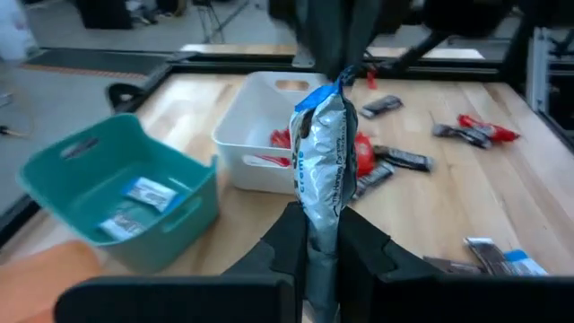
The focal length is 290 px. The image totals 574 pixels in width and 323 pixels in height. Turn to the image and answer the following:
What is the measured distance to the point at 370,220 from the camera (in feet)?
1.132

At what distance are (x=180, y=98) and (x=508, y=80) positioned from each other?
65.9 centimetres

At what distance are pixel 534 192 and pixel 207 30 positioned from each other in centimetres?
376.4

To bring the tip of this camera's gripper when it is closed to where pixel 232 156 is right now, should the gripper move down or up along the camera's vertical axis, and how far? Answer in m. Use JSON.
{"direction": "up", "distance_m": 0.028}

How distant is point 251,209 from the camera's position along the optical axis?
363mm

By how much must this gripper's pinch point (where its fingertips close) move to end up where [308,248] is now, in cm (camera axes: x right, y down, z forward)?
(-0.4, 0.6, -2.1)

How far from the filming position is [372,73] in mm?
608

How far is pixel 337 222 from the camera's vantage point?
8.8 centimetres

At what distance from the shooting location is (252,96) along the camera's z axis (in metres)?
0.469

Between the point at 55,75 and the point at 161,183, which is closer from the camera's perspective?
the point at 161,183

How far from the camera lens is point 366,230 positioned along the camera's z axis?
8.1 centimetres

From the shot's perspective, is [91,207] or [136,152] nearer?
[91,207]

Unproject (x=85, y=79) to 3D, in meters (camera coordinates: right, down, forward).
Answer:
(-1.887, -0.784, 2.663)

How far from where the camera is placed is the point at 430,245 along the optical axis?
317mm

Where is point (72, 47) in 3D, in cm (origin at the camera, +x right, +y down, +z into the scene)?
(-245.9, -132.4, 325.2)

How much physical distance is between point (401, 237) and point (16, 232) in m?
0.454

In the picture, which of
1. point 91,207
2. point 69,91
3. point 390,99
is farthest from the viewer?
point 69,91

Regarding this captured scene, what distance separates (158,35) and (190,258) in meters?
3.829

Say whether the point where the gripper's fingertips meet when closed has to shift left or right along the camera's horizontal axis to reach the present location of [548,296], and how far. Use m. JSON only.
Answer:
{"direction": "right", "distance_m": 0.021}

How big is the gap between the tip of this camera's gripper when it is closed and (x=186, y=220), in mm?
217

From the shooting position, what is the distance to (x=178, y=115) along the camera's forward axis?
0.532 meters

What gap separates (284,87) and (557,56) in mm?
591

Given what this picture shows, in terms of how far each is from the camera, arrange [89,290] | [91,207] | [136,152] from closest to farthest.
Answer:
[89,290] < [91,207] < [136,152]

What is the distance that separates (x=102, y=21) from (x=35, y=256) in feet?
14.140

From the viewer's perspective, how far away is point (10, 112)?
2257mm

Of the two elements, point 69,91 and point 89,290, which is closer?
point 89,290

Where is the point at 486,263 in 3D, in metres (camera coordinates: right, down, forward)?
(0.196, 0.099, 0.287)
